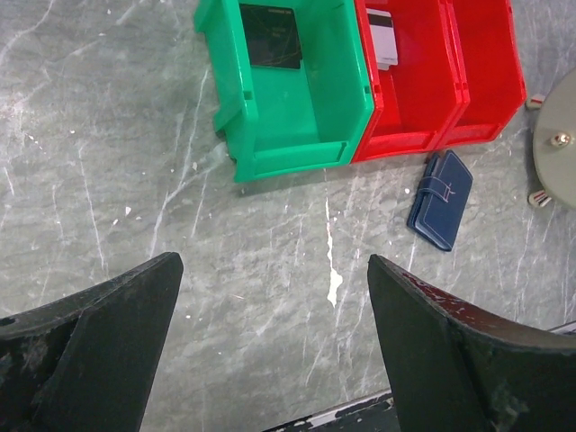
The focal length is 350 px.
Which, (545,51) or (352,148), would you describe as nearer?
(352,148)

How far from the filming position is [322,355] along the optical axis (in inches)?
14.18

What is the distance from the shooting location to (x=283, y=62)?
35.2 centimetres

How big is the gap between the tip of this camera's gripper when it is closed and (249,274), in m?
0.186

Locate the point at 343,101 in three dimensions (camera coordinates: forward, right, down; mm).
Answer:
(326, 52, -109)

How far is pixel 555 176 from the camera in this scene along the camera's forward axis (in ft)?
1.669

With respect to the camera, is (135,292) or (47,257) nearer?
(135,292)

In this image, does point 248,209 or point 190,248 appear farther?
point 248,209

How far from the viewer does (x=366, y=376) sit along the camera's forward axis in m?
0.384

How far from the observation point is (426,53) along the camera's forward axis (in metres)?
0.376

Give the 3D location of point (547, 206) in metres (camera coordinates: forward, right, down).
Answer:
(0.567, 0.424, -0.019)

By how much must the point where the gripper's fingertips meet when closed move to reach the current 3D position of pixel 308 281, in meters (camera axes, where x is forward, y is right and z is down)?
(0.207, 0.020, 0.045)

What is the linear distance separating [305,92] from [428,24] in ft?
0.486

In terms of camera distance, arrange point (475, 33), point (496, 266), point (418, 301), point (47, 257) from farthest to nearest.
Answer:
point (496, 266), point (475, 33), point (47, 257), point (418, 301)

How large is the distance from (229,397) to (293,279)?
0.121 meters

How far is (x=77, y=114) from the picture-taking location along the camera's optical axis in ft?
0.889

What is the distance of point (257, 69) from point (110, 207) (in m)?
0.188

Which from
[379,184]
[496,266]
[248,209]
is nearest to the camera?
[248,209]

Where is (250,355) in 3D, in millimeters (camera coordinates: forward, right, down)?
(325, -34, 127)

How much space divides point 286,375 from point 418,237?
8.88 inches

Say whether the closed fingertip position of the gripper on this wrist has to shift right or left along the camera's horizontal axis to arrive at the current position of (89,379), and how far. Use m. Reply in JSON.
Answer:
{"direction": "left", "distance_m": 0.048}

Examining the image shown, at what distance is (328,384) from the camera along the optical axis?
362mm

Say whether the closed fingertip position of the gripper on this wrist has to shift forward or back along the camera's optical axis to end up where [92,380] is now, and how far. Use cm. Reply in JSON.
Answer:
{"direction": "back", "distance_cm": 6.5}

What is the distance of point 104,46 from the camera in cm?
28.2

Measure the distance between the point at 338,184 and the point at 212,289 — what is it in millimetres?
170

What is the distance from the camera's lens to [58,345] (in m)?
0.072

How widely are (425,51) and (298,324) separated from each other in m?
0.317
